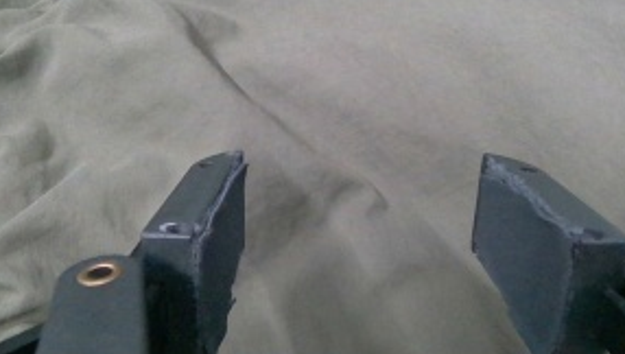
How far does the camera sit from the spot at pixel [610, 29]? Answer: 0.149 m
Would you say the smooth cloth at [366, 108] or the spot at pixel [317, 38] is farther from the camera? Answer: The spot at pixel [317, 38]
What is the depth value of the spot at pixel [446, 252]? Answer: 0.107 m
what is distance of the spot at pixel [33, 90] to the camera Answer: 0.141 m
